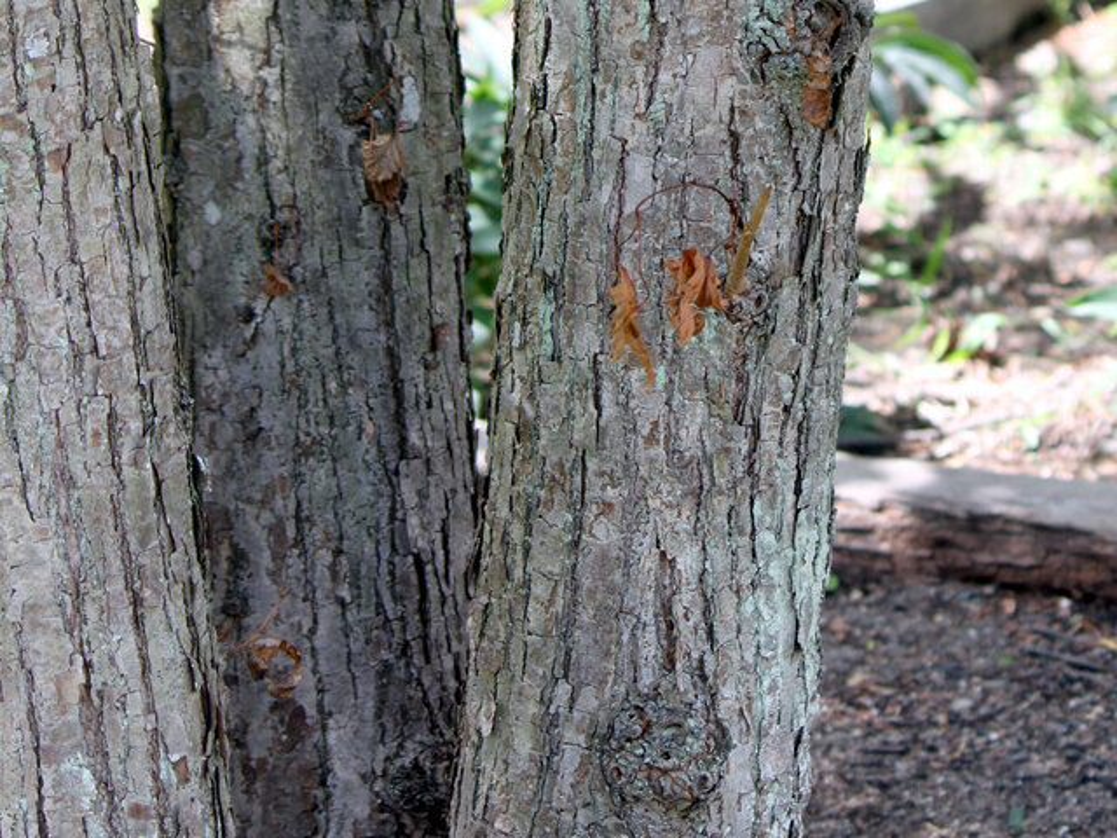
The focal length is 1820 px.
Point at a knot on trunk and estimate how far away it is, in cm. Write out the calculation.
Pixel: (664, 755)
Opposite edges: (603, 753), (723, 756)
Span in the image = sqrt((723 - 603)^2 + (756 - 753)^2) = 120 px
Physical span: about 7.7 cm
Distance from the camera = focal length * physical span / span in the image = 1820 * 7.7 / 120 = 116.8 cm
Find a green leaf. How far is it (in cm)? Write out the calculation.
Pixel: (932, 49)
Opposite edges: (882, 34), (976, 68)
Span in the image = sqrt((976 - 882)^2 + (68 - 34)^2) = 100 px
Physical span: about 14.8 cm
Distance from the camera = focal length * physical span / span in the image = 1820 * 14.8 / 100 = 269.4 cm
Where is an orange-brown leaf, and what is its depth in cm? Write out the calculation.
Pixel: (627, 323)
Opposite edges: (616, 269), (650, 386)
Span in the image = sqrt((650 - 616)^2 + (386 - 269)^2) = 122 px
Physical span: about 7.3 cm
Distance from the camera = focal length * physical span / span in the image = 1820 * 7.3 / 122 = 108.9 cm
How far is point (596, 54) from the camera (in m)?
1.083
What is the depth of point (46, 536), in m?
1.090
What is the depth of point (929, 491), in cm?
212.3
